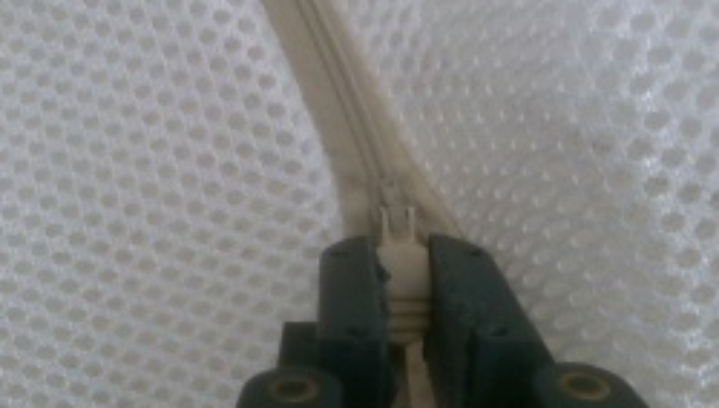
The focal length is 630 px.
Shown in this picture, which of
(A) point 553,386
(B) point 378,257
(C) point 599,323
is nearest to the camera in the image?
(A) point 553,386

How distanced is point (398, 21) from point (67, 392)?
0.320 ft

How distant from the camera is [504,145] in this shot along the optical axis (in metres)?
0.123

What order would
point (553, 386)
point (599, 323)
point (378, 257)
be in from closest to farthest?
1. point (553, 386)
2. point (378, 257)
3. point (599, 323)

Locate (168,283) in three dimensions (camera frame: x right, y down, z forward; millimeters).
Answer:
(-34, 14, 111)

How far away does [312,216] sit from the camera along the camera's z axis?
0.095 m

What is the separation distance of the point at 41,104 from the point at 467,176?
85 mm

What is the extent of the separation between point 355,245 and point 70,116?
6.9 centimetres

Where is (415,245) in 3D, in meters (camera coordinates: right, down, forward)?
(0.008, 0.006, 0.092)

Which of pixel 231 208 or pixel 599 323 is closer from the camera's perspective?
pixel 231 208

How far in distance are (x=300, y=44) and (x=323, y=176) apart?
0.89 inches

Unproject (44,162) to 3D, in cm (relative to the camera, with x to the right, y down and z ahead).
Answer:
(-6.2, -0.8, 12.2)

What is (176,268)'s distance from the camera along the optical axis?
0.330ft

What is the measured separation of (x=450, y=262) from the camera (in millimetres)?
87

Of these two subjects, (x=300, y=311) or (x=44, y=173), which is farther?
(x=44, y=173)

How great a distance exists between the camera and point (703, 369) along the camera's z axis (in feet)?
0.366

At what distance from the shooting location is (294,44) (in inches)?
3.99

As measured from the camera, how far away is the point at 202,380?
0.389 ft

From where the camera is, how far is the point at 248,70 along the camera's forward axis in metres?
0.098

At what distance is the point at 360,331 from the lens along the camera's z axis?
73mm

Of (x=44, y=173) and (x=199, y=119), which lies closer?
(x=199, y=119)

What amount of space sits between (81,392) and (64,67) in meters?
0.062
